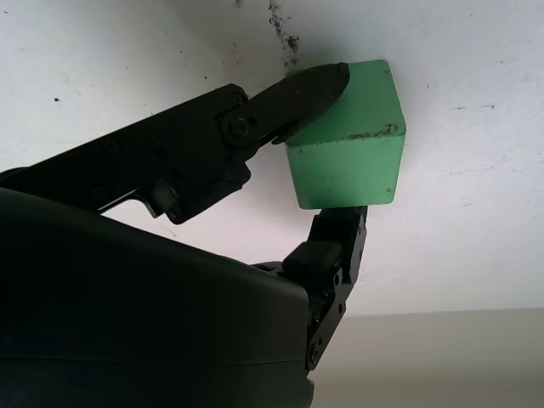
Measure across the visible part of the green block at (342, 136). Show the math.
Real size ≈ 4.2 cm
Edges: (286, 144), (405, 128)
Size in the image = √((405 − 286)² + (144 − 128)²) = 120 px
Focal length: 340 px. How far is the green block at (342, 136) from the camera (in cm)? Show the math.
Depth = focal length × real size / size in the image = 340 × 4.2 / 120 = 11.9 cm
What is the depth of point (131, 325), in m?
0.055
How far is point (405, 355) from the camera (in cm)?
61.5
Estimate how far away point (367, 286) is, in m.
0.457
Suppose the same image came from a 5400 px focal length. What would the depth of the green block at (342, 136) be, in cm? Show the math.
Depth = focal length × real size / size in the image = 5400 × 4.2 / 120 = 189.0 cm
